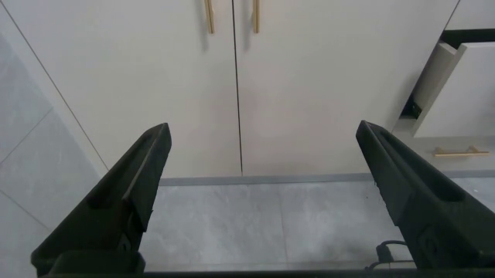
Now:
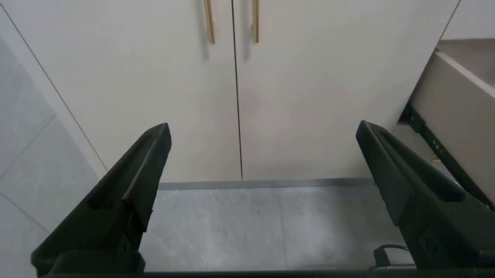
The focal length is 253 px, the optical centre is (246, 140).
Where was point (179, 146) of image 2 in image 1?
[180, 143]
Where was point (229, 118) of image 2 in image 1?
[229, 111]
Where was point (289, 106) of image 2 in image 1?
[290, 99]
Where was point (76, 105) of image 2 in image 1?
[74, 98]
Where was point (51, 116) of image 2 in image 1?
[48, 110]
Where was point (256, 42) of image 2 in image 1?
[256, 32]
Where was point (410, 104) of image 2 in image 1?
[412, 99]
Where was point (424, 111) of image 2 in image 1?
[423, 103]
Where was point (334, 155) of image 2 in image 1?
[335, 150]
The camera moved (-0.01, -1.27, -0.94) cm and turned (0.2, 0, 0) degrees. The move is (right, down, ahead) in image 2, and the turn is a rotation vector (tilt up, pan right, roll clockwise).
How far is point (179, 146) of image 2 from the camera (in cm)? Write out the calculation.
In image 1: (180, 143)
Lens distortion: small
Without the rotation = (180, 143) rotated by (-0.2, 0, 0) degrees = (180, 144)
Disparity in y = 144 - 146 = -2 px, too small to triangulate
Estimated depth ≈ 64.8 cm
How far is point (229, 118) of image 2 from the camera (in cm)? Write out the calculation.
In image 1: (229, 111)
Lens distortion: small
Without the rotation = (229, 111) rotated by (-0.2, 0, 0) degrees = (229, 112)
Disparity in y = 112 - 118 = -6 px, too small to triangulate
Estimated depth ≈ 59.1 cm
